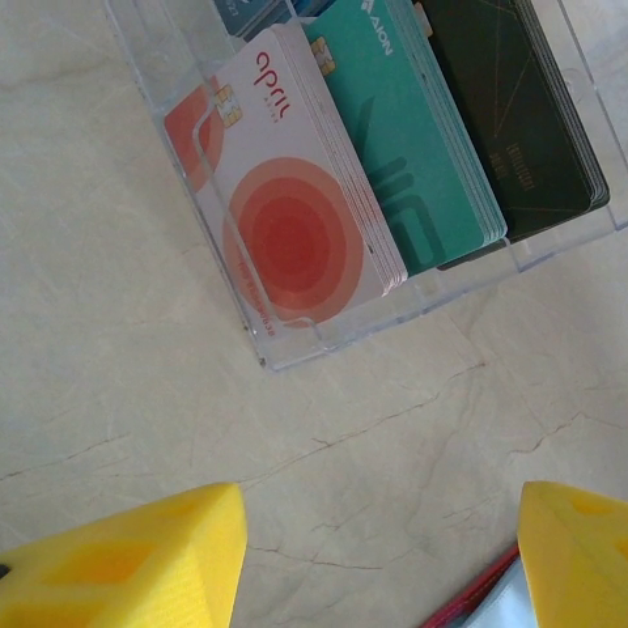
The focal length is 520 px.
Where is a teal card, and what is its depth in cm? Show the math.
Position in the image: (363, 58)
Opposite edges: (355, 147), (432, 114)
Span in pixels = √((432 - 355)² + (147 - 114)²) = 84 px
Actual span ≈ 2.7 cm
Distance from the camera = focal length · actual span / span in pixels = 520 · 2.7 / 84 = 16.7 cm
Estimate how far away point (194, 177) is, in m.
0.177
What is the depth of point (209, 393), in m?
0.170
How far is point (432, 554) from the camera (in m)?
0.210
